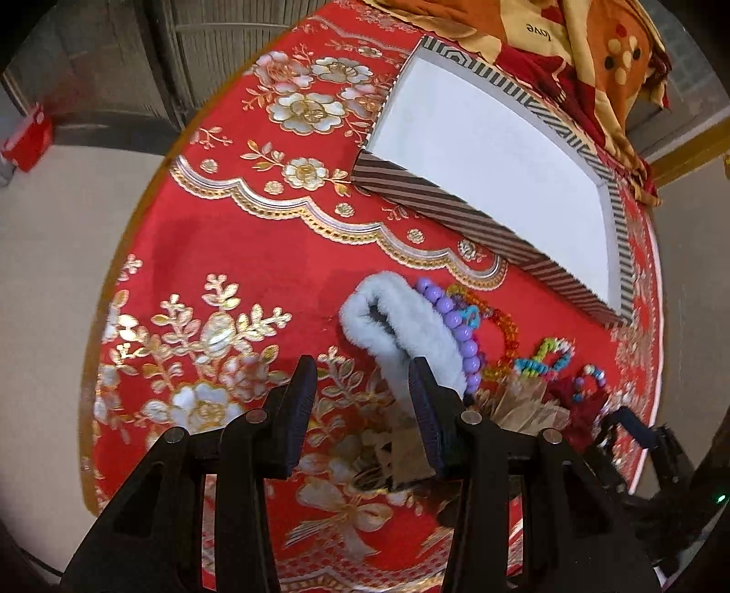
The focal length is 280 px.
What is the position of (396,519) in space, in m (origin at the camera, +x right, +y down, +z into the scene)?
(0.025, 0.155, 0.152)

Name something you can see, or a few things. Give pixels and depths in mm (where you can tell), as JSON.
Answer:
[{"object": "purple bead bracelet", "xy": [456, 328]}, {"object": "white fluffy scrunchie", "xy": [401, 324], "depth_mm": 125}]

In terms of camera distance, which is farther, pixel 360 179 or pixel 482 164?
pixel 482 164

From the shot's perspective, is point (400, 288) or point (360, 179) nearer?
point (400, 288)

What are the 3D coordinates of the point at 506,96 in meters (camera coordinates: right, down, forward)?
(0.175, -0.243, 0.240)

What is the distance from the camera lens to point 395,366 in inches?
5.10

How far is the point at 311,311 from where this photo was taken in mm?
164

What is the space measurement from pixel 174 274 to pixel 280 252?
69mm

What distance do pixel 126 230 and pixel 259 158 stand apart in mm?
108

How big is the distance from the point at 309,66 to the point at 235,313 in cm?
23.3

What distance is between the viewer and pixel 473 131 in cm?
22.5

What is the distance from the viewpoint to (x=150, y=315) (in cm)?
13.6

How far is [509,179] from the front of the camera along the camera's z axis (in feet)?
0.734

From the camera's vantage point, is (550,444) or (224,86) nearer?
(550,444)

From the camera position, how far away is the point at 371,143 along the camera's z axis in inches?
7.38

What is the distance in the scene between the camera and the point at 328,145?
0.187 meters

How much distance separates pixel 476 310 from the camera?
16.8 centimetres

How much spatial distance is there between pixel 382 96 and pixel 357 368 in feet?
0.763
